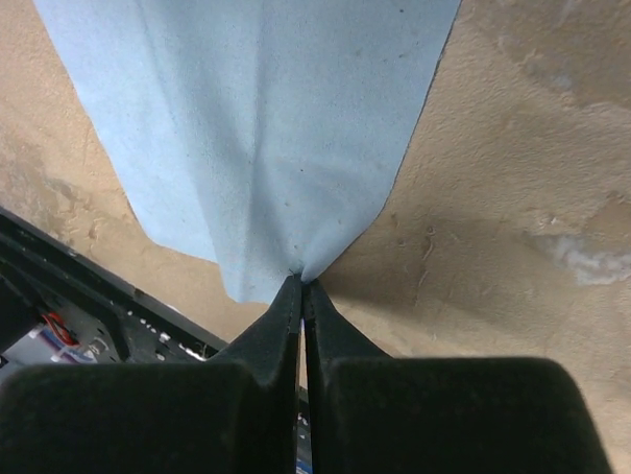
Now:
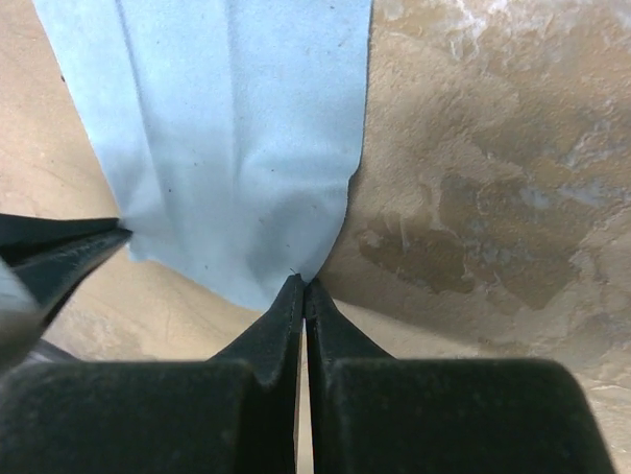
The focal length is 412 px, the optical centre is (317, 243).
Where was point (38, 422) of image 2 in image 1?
on the gripper
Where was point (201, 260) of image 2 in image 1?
[159, 14]
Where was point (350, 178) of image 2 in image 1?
moved
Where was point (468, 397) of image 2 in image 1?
on the gripper
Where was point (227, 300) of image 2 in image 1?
[193, 94]
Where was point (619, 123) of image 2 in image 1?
out of view
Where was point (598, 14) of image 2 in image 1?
out of view
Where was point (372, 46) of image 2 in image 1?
moved
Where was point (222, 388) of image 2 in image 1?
on the gripper
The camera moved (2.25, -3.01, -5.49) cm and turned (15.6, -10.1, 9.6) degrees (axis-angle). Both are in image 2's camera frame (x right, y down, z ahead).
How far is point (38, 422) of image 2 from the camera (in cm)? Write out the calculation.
Match in image 1: it moves with the camera, so can't triangulate
Depth by eye ≈ 2.9 cm
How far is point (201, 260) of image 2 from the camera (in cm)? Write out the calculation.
Match in image 1: (159, 14)
Lens distortion: small
Corrected for the turn = (159, 14) rotated by (-15.6, 10.1, -9.6) degrees = (226, 171)
Disparity in y = 171 - 260 = -89 px
Pixels from centre = 171 - 243 = -72 px
Depth = (focal length · move down - pixels from centre · move ahead) / disparity = (412 · (-3.01) - (-72) · (-5.49)) / (-89) = (-1240.12 - 395.28) / (-89) = -1635.4 / (-89) = 18.4 cm
